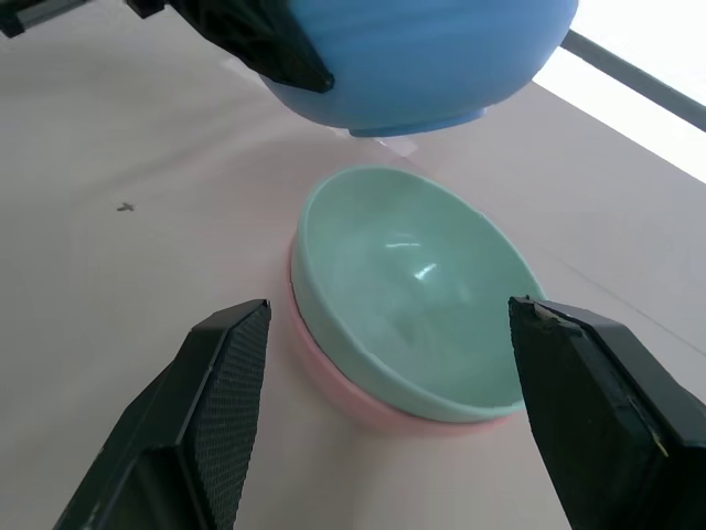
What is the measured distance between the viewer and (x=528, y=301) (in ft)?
0.309

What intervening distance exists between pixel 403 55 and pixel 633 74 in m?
0.833

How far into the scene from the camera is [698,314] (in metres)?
0.398

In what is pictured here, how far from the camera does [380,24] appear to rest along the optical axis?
12.4cm

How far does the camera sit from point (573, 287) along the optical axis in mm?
354

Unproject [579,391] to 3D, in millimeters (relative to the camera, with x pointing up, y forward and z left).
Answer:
(-20, 68, -36)

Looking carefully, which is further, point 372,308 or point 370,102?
point 372,308

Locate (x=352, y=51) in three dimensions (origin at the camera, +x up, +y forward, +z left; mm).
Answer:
(64, 129, -2)

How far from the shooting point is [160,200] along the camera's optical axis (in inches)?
10.42

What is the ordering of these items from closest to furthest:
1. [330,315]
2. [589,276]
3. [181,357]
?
[181,357] < [330,315] < [589,276]

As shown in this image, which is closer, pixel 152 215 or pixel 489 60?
pixel 489 60

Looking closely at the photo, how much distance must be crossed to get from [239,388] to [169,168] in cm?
24.4

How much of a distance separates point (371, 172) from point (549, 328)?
17.6 centimetres

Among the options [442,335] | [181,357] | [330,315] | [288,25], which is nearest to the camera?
[181,357]

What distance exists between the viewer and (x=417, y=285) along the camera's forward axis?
26.0 cm

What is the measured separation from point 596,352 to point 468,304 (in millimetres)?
187

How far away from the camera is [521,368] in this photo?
92 millimetres

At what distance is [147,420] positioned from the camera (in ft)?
0.196

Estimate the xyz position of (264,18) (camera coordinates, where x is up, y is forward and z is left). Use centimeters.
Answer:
(7.3, 12.7, 2.4)

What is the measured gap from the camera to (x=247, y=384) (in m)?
0.083

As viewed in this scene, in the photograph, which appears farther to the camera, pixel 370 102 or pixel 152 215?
pixel 152 215

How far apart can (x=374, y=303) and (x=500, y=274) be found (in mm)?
74

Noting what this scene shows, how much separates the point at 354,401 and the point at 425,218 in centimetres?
11.6
